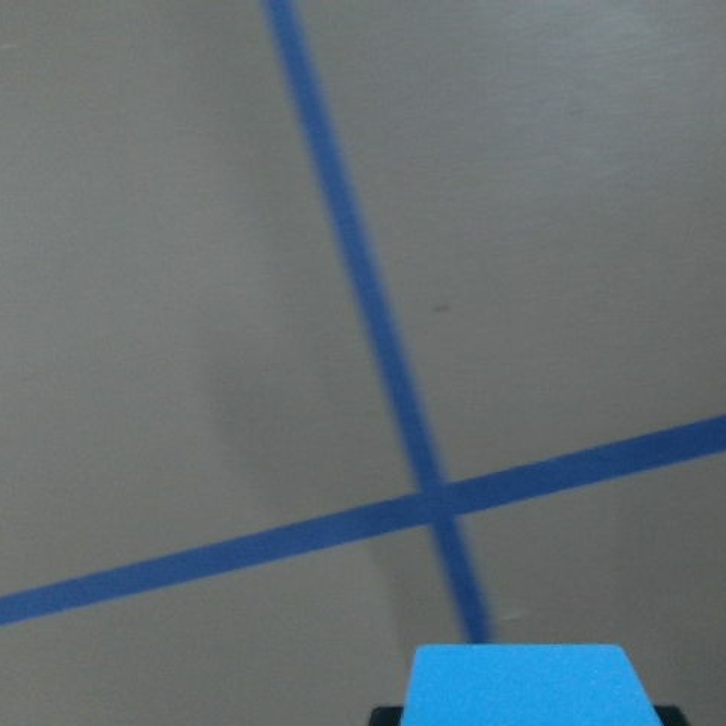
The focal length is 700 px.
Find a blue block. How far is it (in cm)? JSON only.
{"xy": [462, 684], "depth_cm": 14.3}
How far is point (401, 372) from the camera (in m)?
0.229
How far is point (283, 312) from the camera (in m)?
0.238
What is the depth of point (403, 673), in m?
0.229
